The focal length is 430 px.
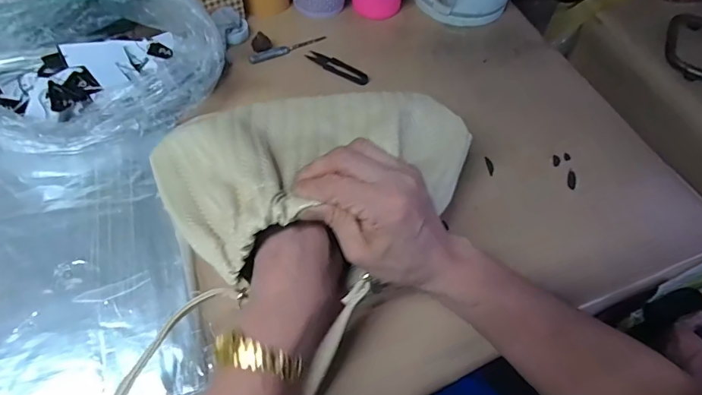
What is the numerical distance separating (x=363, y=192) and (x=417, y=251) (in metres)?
0.06

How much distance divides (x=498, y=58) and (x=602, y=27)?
0.870ft

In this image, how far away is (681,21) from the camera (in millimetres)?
729

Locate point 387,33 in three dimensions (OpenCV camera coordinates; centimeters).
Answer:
(5.6, -25.3, 65.6)

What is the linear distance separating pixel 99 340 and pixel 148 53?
0.35 metres

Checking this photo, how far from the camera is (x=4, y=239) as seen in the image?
0.42 m

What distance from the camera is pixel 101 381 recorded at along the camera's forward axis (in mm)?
360

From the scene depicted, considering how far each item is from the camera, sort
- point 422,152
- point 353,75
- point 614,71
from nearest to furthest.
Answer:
point 422,152 < point 353,75 < point 614,71

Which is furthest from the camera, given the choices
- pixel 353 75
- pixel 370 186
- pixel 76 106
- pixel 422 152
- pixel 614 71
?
pixel 614 71

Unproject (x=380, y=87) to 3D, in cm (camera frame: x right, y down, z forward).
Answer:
(4.1, -15.0, 58.2)

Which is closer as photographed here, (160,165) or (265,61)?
(160,165)

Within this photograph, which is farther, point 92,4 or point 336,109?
point 92,4

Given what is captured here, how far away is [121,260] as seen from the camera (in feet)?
1.37

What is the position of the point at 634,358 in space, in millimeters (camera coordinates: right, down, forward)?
(210, 119, 316)

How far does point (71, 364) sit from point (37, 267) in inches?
4.04

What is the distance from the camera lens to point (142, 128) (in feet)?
1.59

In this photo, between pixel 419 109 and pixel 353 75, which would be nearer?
pixel 419 109

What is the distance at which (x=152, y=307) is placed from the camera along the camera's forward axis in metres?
0.40

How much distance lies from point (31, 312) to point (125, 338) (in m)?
0.09

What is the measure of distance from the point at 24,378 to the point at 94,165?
0.731ft

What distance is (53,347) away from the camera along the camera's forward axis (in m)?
0.37

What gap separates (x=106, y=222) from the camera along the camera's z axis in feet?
1.43

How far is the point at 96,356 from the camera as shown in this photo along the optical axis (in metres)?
0.37
